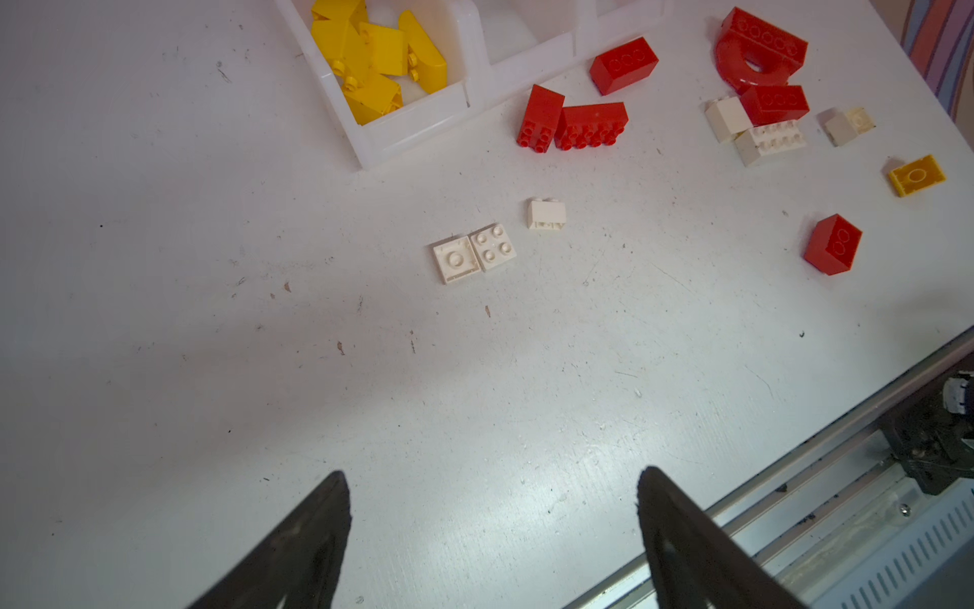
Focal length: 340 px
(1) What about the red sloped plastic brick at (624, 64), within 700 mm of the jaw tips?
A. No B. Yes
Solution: B
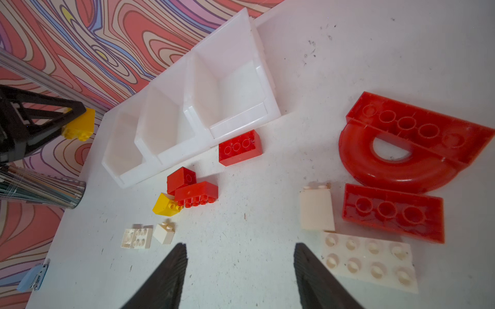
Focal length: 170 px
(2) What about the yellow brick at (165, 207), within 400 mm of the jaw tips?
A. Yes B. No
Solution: A
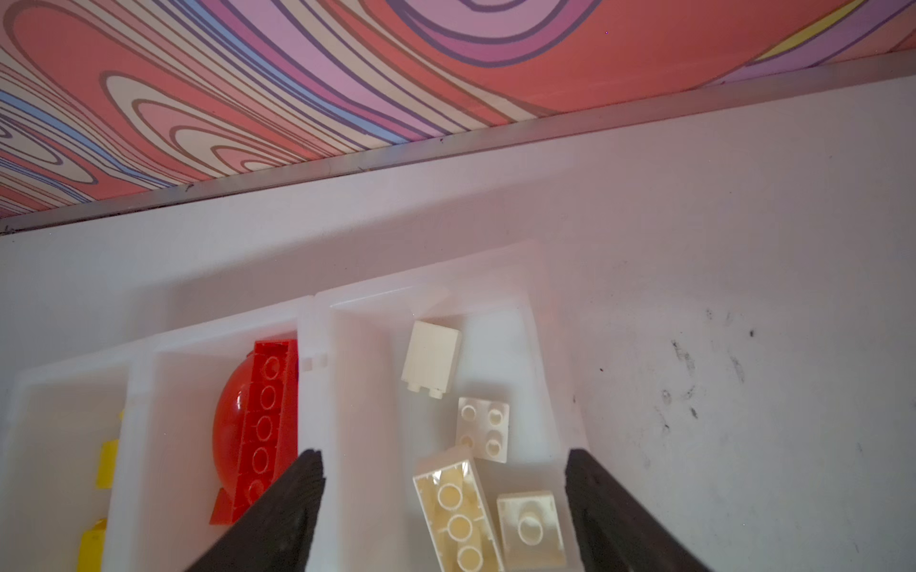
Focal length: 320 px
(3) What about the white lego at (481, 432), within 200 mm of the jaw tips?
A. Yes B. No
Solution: A
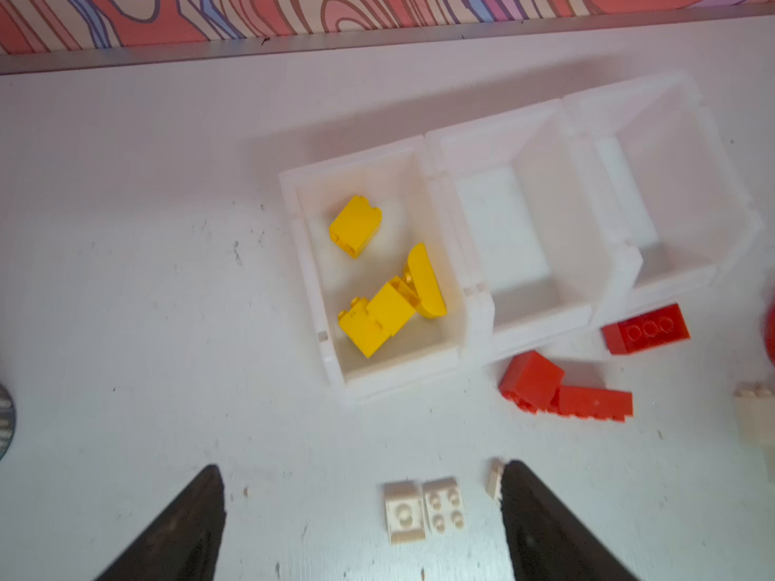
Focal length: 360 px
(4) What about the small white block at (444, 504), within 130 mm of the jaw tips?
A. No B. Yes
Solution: A
